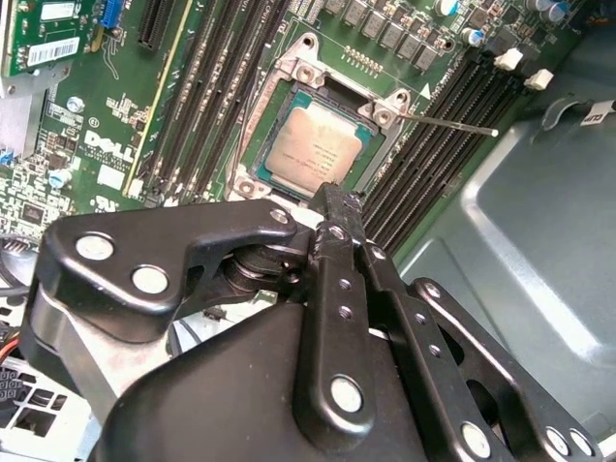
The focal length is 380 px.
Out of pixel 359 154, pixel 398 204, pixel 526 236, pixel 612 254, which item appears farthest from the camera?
pixel 398 204

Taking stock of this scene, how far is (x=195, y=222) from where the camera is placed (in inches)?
3.53

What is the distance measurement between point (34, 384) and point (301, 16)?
0.27 metres

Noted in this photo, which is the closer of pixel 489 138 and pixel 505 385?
pixel 505 385

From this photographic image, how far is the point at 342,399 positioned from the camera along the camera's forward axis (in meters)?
0.06

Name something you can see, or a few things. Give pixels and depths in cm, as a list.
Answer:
- cpu (312,144): 20.4 cm

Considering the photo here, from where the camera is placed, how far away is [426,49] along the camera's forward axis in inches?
7.20

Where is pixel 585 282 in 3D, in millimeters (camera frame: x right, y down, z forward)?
(106, 20, 145)

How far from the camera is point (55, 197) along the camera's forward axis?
22.3cm

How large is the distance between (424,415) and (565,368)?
9.8 cm

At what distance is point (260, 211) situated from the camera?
10.9 cm

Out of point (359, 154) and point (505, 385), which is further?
point (359, 154)

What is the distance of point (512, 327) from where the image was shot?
16.2cm

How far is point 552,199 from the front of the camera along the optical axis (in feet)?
0.57

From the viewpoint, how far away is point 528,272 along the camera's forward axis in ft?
0.55

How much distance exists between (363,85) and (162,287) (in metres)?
0.16

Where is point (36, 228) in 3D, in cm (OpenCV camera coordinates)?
(-16.8, -0.2, 23.4)

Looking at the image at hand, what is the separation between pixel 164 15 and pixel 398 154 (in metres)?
0.14
